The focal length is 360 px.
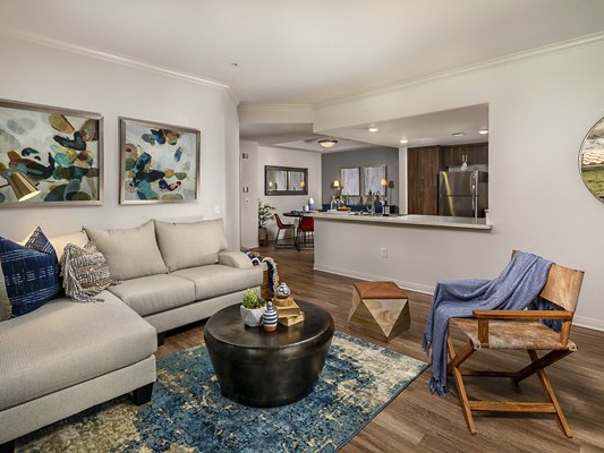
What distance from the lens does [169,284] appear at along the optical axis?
3.10m

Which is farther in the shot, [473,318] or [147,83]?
[147,83]

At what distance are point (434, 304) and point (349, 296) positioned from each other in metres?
1.86

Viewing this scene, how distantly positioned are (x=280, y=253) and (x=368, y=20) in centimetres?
524

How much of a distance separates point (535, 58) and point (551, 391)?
302 cm

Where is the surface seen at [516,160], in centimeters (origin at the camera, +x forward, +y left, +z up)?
(359, -216, 67)

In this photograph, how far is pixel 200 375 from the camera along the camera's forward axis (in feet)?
8.10

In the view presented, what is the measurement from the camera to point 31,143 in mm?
3188

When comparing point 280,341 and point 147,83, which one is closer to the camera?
point 280,341

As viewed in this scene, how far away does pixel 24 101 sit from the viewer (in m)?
3.15

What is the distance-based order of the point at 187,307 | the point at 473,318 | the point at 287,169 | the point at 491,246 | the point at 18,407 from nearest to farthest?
the point at 18,407 < the point at 473,318 < the point at 187,307 < the point at 491,246 < the point at 287,169

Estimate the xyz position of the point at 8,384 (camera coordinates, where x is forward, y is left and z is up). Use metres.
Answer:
(1.66, 1.32, -0.71)

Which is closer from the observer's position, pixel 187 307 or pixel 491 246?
pixel 187 307

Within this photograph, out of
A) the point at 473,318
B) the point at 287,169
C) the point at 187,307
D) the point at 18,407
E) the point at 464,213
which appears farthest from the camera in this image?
the point at 287,169

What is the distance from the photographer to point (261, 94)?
498 cm

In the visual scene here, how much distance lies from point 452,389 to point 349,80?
11.5 ft

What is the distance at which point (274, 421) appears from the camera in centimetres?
196

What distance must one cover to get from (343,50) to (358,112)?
60.3 inches

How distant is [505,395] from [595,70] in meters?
2.88

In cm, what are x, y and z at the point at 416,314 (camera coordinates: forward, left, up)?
(370, -119, -91)

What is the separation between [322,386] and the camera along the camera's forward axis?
230 cm

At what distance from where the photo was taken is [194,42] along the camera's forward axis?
3316 mm

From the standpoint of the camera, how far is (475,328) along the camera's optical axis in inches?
79.8
